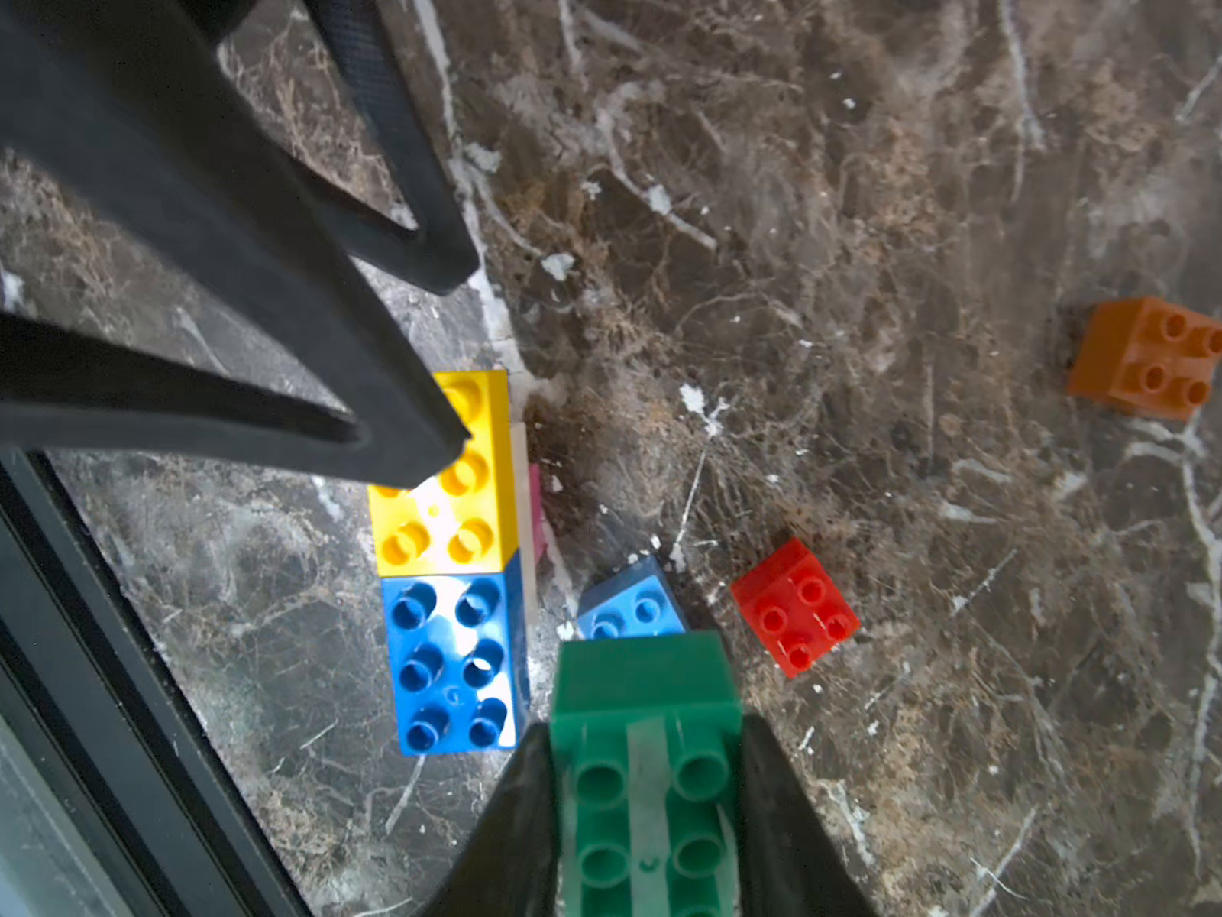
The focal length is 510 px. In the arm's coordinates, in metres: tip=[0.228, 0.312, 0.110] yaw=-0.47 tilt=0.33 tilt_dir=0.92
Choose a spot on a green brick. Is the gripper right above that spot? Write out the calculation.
Green brick: pixel (645, 711)
Spot straight below the gripper: (650, 750)
Offset right in the picture ≈ -0.001 m
Offset up in the picture ≈ 0.014 m
Picture right, in the arm's axes = (cos(yaw), sin(yaw)) = (cos(-0.47), sin(-0.47)) = (0.892, -0.453)
Picture up, in the arm's axes = (-sin(yaw), cos(yaw)) = (0.453, 0.892)
Move = offset right × picture right + offset up × picture up = -0.001 × (0.892, -0.453) + 0.014 × (0.453, 0.892) = (0.005, 0.013) m
Target = tip + move = (0.228, 0.312) + (0.005, 0.013) = (0.233, 0.325) m
Length of the move = √(0.005² + 0.013²) = 0.014 m
Lined up (within 0.02 m)? 0.014 < 0.02, so yes
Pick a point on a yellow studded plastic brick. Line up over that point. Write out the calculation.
Yellow studded plastic brick: pixel (447, 523)
Spot straight below the gripper: (650, 750)
Offset right in the picture ≈ -0.048 m
Offset up in the picture ≈ 0.031 m
Picture right, in the arm's axes = (cos(yaw), sin(yaw)) = (cos(-0.47), sin(-0.47)) = (0.892, -0.453)
Picture up, in the arm's axes = (-sin(yaw), cos(yaw)) = (0.453, 0.892)
Move = offset right × picture right + offset up × picture up = -0.048 × (0.892, -0.453) + 0.031 × (0.453, 0.892) = (-0.029, 0.049) m
Target = tip + move = (0.228, 0.312) + (-0.029, 0.049) = (0.199, 0.361) m
Length of the move = √((-0.029)² + 0.049²) = 0.057 m
Lined up before the move (within 0.02 m)? 0.057 ≥ 0.02, so no
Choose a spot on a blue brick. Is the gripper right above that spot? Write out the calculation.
Blue brick: pixel (452, 619)
Spot straight below the gripper: (650, 750)
Offset right in the picture ≈ -0.048 m
Offset up in the picture ≈ 0.007 m
Picture right, in the arm's axes = (cos(yaw), sin(yaw)) = (cos(-0.47), sin(-0.47)) = (0.892, -0.453)
Picture up, in the arm's axes = (-sin(yaw), cos(yaw)) = (0.453, 0.892)
Move = offset right × picture right + offset up × picture up = -0.048 × (0.892, -0.453) + 0.007 × (0.453, 0.892) = (-0.040, 0.028) m
Target = tip + move = (0.228, 0.312) + (-0.040, 0.028) = (0.188, 0.340) m
Length of the move = √((-0.040)² + 0.028²) = 0.049 m
Lined up (within 0.02 m)? 0.049 ≥ 0.02, so no
